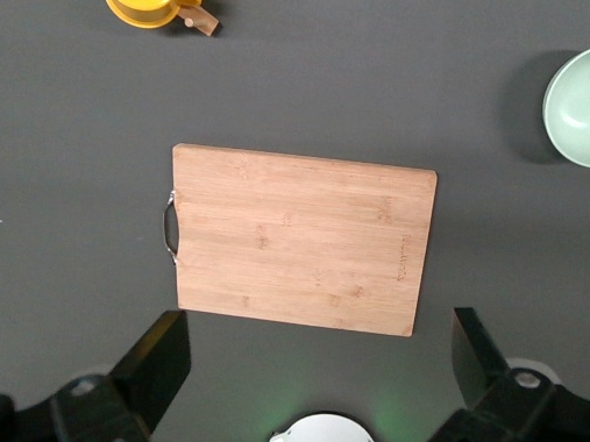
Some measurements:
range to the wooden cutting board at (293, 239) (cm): 59.1
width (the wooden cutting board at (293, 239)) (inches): 12.8
